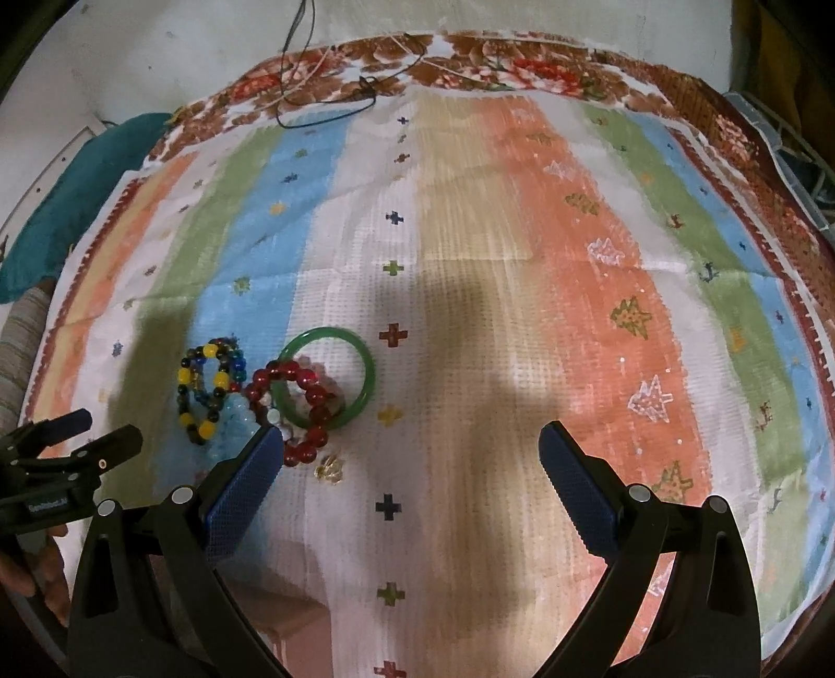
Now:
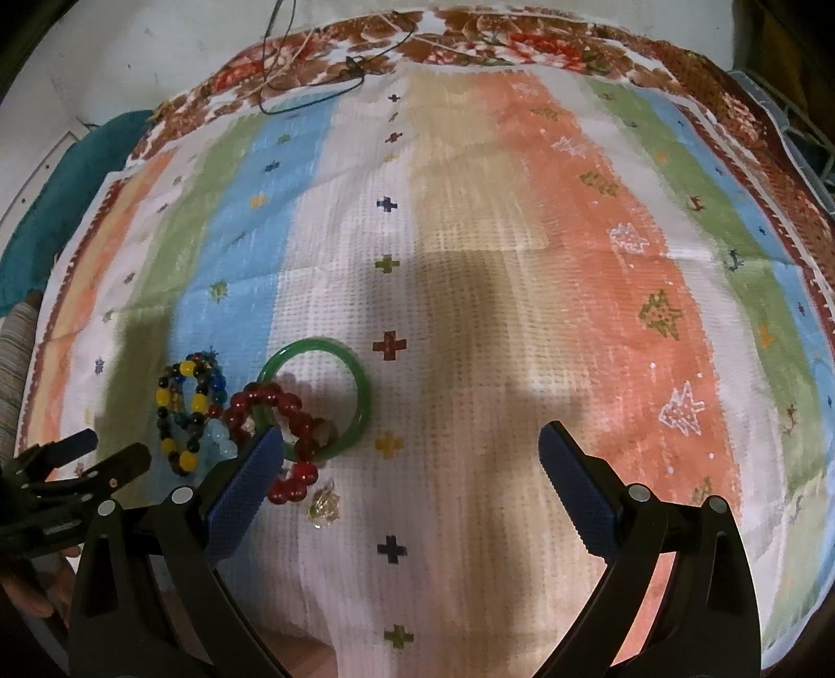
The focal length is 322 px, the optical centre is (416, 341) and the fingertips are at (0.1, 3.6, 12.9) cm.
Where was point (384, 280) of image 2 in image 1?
[390, 281]
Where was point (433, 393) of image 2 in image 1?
[428, 373]
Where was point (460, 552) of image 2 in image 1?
[448, 510]
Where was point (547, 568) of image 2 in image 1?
[525, 528]
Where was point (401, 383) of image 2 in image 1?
[402, 365]
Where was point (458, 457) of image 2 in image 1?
[447, 426]
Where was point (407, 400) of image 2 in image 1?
[406, 379]
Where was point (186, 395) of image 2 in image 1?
[206, 375]
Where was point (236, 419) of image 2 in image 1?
[256, 393]
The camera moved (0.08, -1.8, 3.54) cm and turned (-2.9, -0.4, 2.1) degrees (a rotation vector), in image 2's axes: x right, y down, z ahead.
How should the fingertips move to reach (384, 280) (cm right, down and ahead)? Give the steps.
Same point in image 1: (390, 281)
Lens distortion: too large to triangulate
Estimated depth ≈ 20.7 cm
Right of the camera = (x − centre x) × depth / focal length = (384 − 416) × 20.7 / 322 = -2.1 cm
Down from the camera = (y − centre y) × depth / focal length = (280 − 341) × 20.7 / 322 = -3.9 cm
From the fingertips = (right, down, depth) − fingertips = (-2.1, -3.9, 20.7) − (0.1, 3.6, 12.9) = (-2.2, -7.5, 7.8) cm
Between the fingers? no
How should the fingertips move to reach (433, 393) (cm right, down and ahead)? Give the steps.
Same point in image 1: (428, 373)
Lens distortion: small
Corrected for the turn = (428, 373) rotated by (2.9, 0.4, -2.1) degrees = (431, 356)
Disparity in y = 356 − 393 = -37 px
Pixels from centre = 356 − 341 = 15 px
Depth = (focal length × move down − pixels from centre × move ahead) / disparity = (322 × (-1.8) − 15 × 3.54) / (-37) = (-579.6 − 53.1) / (-37) = -632.7 / (-37) = 17.1 cm
Right of the camera = (x − centre x) × depth / focal length = (433 − 416) × 17.1 / 322 = 0.9 cm
Down from the camera = (y − centre y) × depth / focal length = (393 − 341) × 17.1 / 322 = 2.8 cm
From the fingertips = (right, down, depth) − fingertips = (0.9, 2.8, 17.1) − (0.1, 3.6, 12.9) = (0.8, -0.8, 4.2) cm
Between the fingers? no
